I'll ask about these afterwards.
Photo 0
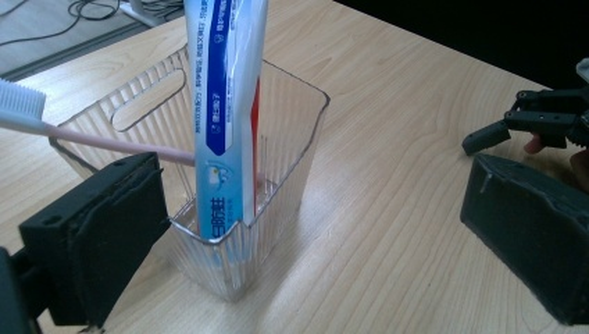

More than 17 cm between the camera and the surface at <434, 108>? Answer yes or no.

yes

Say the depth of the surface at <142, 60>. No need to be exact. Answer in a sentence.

The surface at <142, 60> has a depth from the camera of 36 cm.

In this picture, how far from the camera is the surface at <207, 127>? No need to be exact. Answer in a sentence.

From the viewpoint of this photo, the surface at <207, 127> is 16 cm away.

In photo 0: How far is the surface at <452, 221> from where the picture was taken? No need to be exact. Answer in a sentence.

From the lens, the surface at <452, 221> is about 25 cm away.

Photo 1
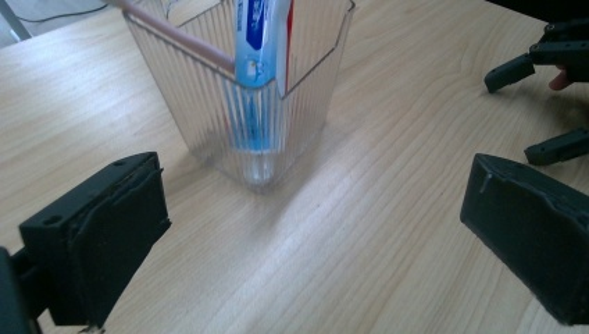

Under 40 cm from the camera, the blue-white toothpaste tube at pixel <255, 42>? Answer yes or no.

yes

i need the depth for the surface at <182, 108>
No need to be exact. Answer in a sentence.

Looking through the camera, the surface at <182, 108> is about 20 cm away.

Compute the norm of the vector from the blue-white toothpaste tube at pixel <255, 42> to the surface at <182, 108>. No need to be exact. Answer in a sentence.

The vector from the blue-white toothpaste tube at pixel <255, 42> to the surface at <182, 108> has a length of 6 cm.

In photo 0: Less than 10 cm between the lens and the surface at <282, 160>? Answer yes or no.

no

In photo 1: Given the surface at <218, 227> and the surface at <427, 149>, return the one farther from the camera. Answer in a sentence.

Of the surface at <218, 227> and the surface at <427, 149>, the one sitting further away is the surface at <427, 149>.

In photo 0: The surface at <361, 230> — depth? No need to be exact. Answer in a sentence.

The camera is separated from the surface at <361, 230> by 24 cm.

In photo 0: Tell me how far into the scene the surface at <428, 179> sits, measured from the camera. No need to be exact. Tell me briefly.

The depth of the surface at <428, 179> is 28 cm.

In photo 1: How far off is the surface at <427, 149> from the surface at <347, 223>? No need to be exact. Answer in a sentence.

The Euclidean distance from the surface at <347, 223> to the surface at <427, 149> measures 10 cm.

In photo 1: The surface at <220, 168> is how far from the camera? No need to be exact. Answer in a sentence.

The z-distance from the camera to the surface at <220, 168> is 23 cm.

